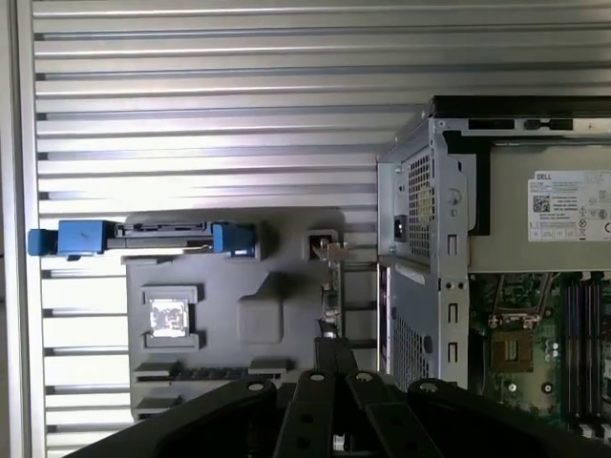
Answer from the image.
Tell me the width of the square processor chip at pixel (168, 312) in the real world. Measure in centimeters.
4
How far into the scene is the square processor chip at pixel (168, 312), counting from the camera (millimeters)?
360
